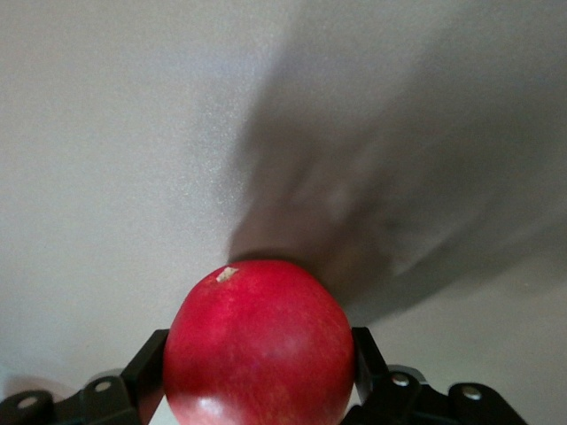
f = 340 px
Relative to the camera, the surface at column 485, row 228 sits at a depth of 12.1 cm.
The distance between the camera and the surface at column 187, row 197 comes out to 14.8 cm.
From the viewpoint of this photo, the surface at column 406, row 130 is 10.8 cm away.
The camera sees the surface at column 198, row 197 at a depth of 14.7 cm.
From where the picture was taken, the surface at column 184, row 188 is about 14.6 cm away.
